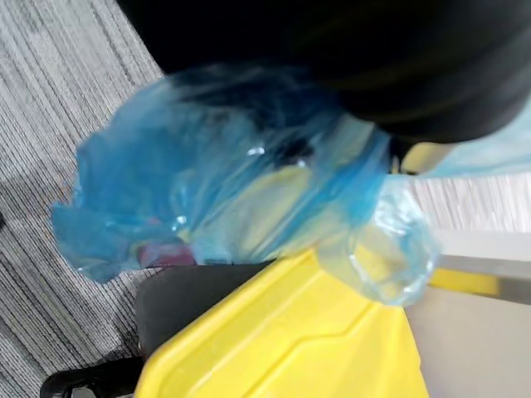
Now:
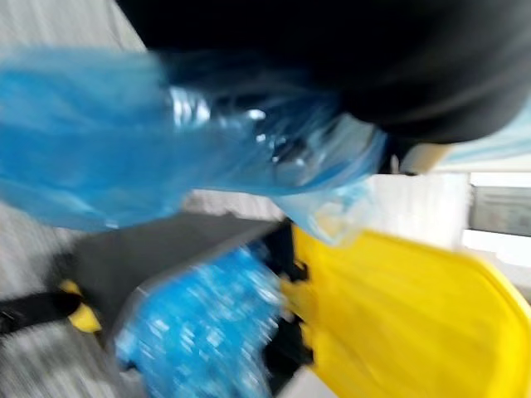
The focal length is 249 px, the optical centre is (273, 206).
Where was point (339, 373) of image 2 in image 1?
out of view
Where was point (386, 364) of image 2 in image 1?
out of view
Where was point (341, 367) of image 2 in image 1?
out of view
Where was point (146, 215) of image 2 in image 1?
moved
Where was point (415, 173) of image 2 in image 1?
on the gripper
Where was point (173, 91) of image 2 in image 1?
moved
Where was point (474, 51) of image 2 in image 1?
on the gripper
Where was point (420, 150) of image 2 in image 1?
on the gripper
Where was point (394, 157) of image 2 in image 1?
on the gripper
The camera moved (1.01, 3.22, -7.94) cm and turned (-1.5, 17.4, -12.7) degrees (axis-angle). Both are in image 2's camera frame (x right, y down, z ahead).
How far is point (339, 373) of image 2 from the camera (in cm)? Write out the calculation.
Same point in image 1: out of view, so can't triangulate
Estimated depth ≈ 43.5 cm
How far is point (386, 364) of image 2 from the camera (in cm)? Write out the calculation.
Same point in image 1: out of view, so can't triangulate
Estimated depth ≈ 37.1 cm
